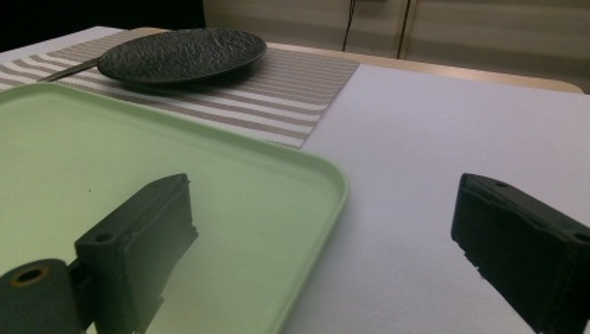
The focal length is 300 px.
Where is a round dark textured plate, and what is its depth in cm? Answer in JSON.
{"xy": [181, 56], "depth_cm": 39.9}
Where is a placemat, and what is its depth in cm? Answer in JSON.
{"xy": [265, 102], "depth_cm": 31.5}
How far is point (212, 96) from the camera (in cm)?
32.8
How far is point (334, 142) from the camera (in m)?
0.260
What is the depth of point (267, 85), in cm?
34.7
